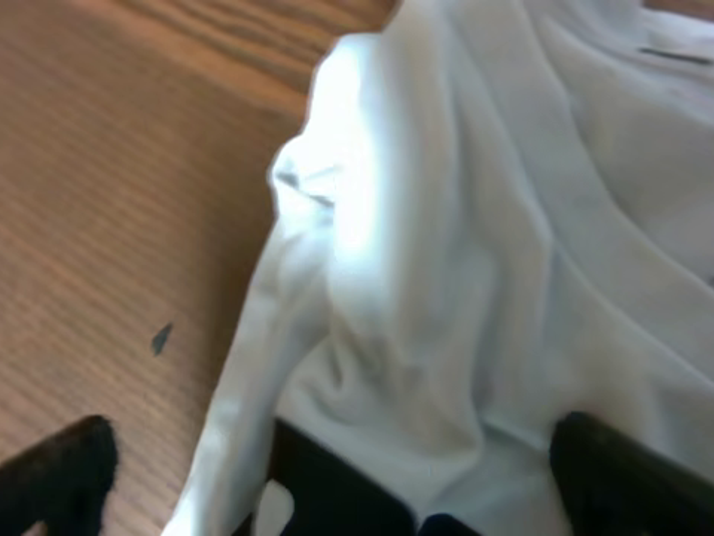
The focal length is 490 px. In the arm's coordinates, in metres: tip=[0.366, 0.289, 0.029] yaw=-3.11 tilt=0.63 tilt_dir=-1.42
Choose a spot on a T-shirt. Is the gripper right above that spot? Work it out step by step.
T-shirt: pixel (635, 133)
Going straight down, the gripper lands at: (342, 419)
Error right in the picture ≈ 0.071 m
Error up in the picture ≈ 0.069 m
Picture right, in the arm's axes = (cos(yaw), sin(yaw)) = (cos(-3.11), sin(-3.11)) = (-1.000, -0.032)
Picture up, in the arm's axes = (-sin(yaw), cos(yaw)) = (0.032, -1.000)
Move = error right × picture right + error up × picture up = 0.071 × (-1.000, -0.032) + 0.069 × (0.032, -1.000) = (-0.069, -0.071) m
Goal = tip + move = (0.366, 0.289) + (-0.069, -0.071) = (0.297, 0.218) m
Length of the move = √((-0.069)² + (-0.071)²) = 0.099 m
Lined up (within 0.02 m)? 0.099 ≥ 0.02, so no
